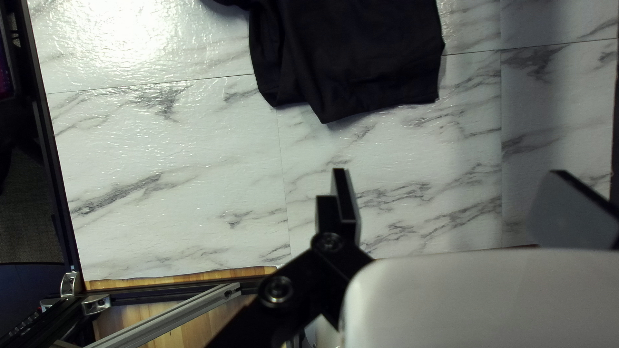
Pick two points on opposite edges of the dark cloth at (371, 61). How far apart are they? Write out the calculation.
Real size ≈ 24.7 cm
Edges: (252, 61), (439, 61)
Apparent size = 439 - 252 = 187 px
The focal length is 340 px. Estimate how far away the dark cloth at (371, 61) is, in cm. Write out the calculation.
Distance = focal length × real size / apparent size = 340 × 24.7 / 187 = 44.9 cm
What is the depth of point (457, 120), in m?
0.47
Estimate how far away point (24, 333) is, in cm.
41.1
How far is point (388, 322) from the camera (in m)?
0.07
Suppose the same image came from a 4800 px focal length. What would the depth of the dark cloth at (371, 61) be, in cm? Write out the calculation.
Distance = focal length × real size / apparent size = 4800 × 24.7 / 187 = 634.0 cm
